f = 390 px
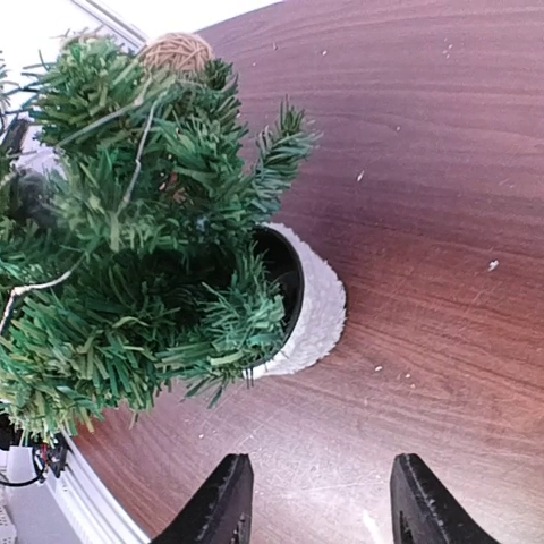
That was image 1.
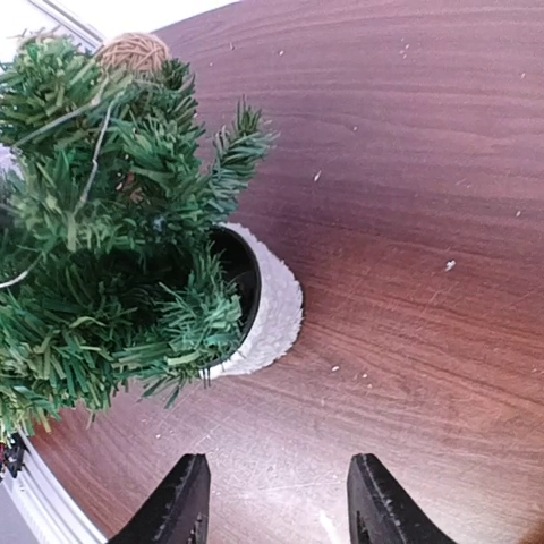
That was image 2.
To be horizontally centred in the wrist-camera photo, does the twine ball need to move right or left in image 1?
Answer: Right.
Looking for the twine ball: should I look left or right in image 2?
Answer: Left.
